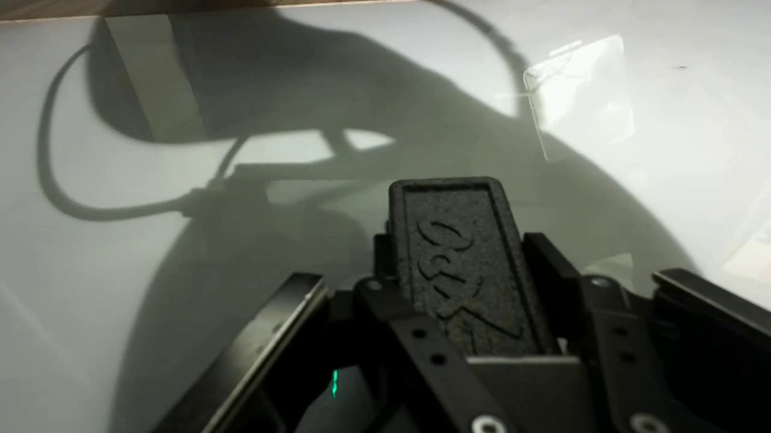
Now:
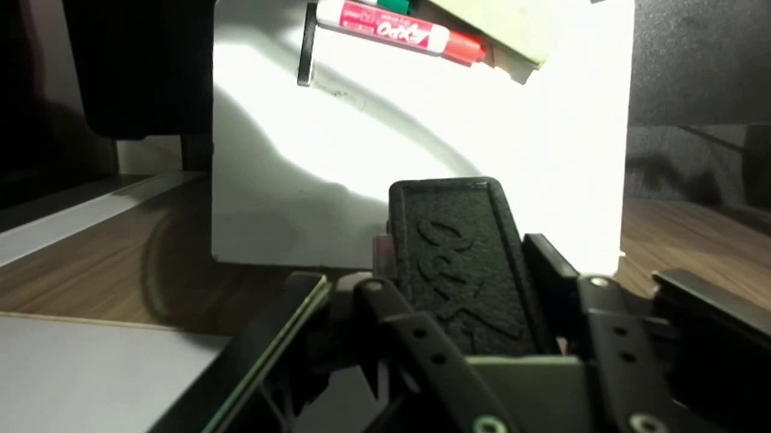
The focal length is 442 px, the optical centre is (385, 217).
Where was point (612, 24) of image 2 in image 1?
out of view
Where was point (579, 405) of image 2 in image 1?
on the gripper
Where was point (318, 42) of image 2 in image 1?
out of view
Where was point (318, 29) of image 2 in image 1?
out of view
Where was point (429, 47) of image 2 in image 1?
out of view
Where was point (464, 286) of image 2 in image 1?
moved
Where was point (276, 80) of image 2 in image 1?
out of view
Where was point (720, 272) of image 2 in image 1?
out of view
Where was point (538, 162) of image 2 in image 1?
out of view
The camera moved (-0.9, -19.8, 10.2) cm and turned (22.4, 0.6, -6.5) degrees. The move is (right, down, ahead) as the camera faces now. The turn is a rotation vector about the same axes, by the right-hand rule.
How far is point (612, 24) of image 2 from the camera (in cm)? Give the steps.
Match in image 1: out of view, so can't triangulate
Depth ≈ 29.5 cm
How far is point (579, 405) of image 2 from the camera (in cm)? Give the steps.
Match in image 1: it moves with the camera, so can't triangulate
Depth ≈ 8.3 cm
